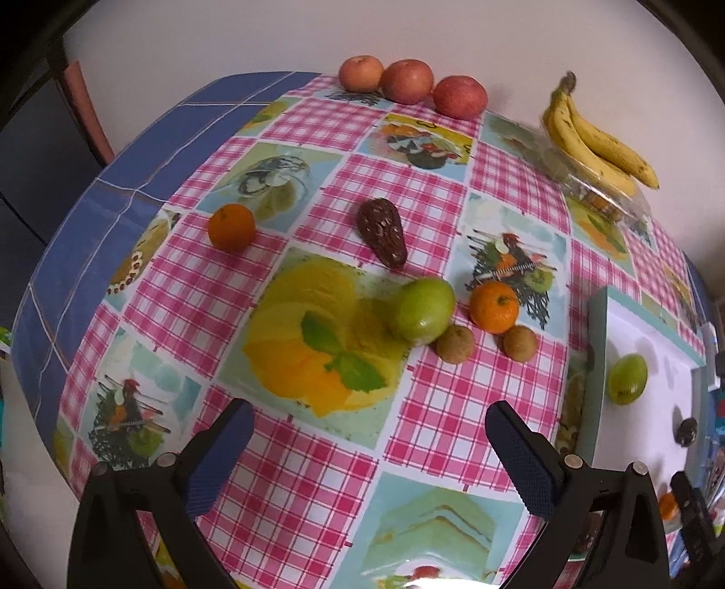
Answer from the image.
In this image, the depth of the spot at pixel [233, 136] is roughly 0.27 m.
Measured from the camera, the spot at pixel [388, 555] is 0.13 m away.
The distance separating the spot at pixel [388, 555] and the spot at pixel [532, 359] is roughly 0.17 m.
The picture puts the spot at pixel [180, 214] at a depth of 0.22 m.
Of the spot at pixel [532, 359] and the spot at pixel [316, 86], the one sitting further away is the spot at pixel [316, 86].
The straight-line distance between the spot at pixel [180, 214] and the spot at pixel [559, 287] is 0.37 m.
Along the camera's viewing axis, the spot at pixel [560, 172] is 0.25 m out.
